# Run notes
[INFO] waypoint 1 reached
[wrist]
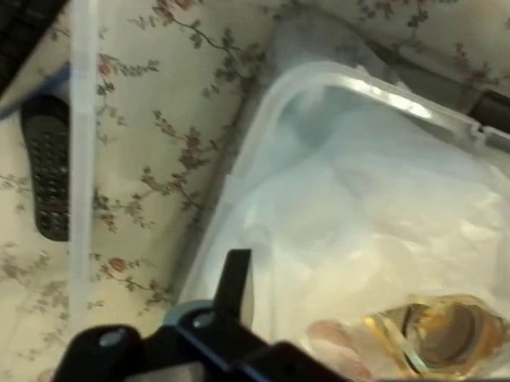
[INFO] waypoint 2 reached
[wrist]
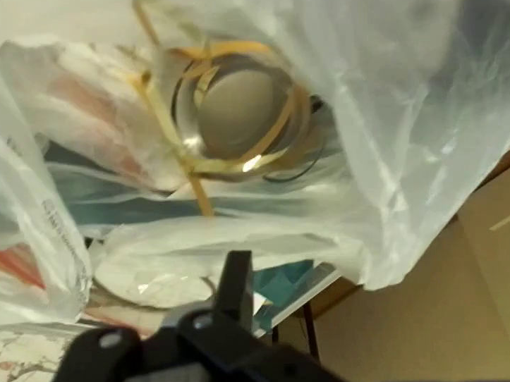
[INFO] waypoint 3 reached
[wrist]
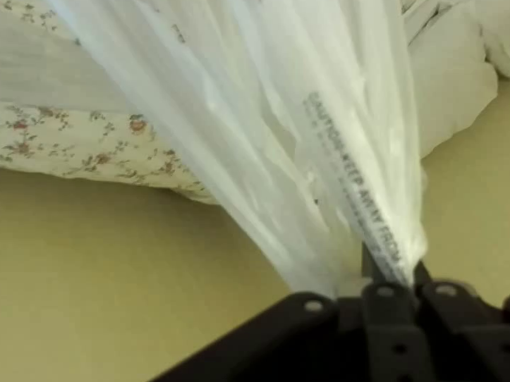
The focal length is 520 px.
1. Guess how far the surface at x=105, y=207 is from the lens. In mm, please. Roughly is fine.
1307 mm
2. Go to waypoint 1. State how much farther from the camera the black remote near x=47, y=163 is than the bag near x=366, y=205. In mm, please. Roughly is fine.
269 mm
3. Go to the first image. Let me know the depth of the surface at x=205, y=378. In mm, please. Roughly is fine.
112 mm
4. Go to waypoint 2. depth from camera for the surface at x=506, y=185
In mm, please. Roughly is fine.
2118 mm
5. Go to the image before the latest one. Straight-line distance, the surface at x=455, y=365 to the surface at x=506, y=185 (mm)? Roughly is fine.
789 mm
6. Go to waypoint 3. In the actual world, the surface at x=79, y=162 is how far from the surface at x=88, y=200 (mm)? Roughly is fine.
131 mm
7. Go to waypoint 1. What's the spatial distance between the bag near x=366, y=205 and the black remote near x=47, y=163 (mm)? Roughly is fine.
396 mm
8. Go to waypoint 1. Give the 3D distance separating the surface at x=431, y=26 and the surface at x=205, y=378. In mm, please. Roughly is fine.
504 mm
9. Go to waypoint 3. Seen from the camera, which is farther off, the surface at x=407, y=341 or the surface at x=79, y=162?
the surface at x=79, y=162
